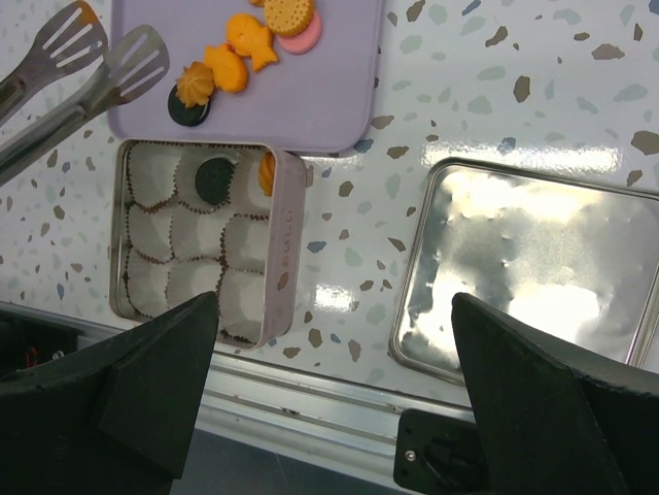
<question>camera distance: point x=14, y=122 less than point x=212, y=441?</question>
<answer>No.</answer>
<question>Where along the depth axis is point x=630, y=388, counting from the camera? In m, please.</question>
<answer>0.062 m.</answer>
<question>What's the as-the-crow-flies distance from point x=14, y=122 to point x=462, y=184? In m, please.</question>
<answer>0.566 m.</answer>
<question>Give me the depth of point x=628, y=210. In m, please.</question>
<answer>0.300 m.</answer>
